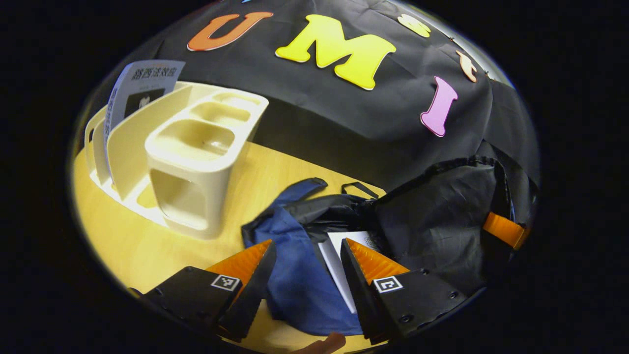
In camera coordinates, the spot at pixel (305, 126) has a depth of 17.2in.
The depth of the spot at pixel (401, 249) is 7.4in.
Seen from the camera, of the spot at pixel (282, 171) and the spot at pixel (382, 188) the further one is the spot at pixel (382, 188).
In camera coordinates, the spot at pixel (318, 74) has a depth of 13.9in.
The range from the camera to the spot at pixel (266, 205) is 11.3in.
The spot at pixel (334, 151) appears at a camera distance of 19.6in.
